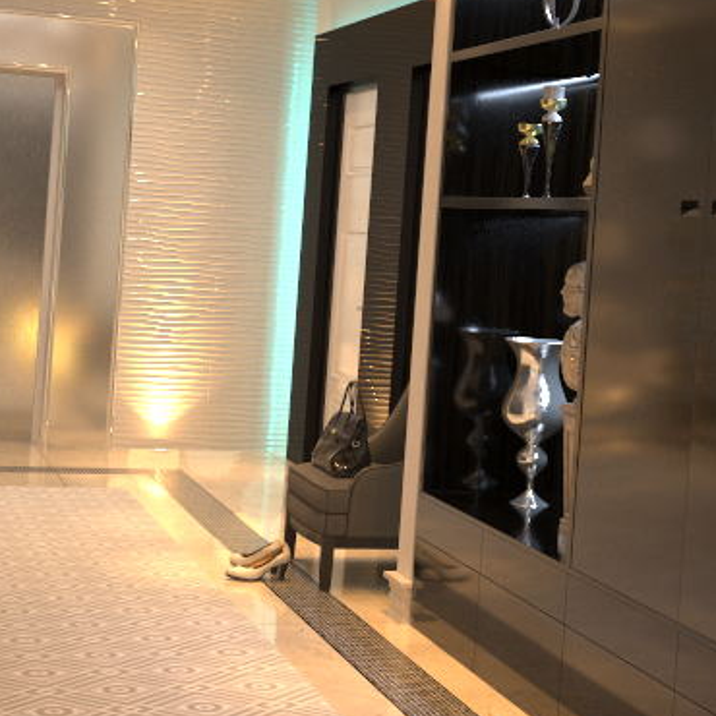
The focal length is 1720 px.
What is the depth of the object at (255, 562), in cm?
616.8
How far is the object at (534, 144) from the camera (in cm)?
529.0
